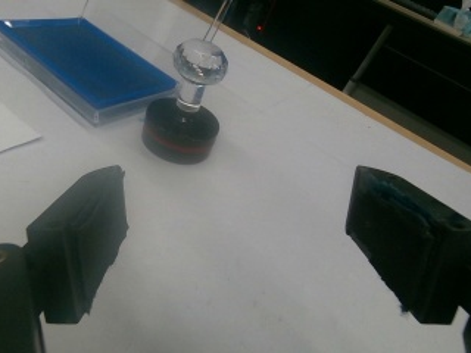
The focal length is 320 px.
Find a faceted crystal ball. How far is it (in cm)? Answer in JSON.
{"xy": [199, 61], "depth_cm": 18.6}
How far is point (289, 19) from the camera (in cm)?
187.7
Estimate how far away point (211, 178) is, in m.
0.220
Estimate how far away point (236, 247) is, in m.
0.183
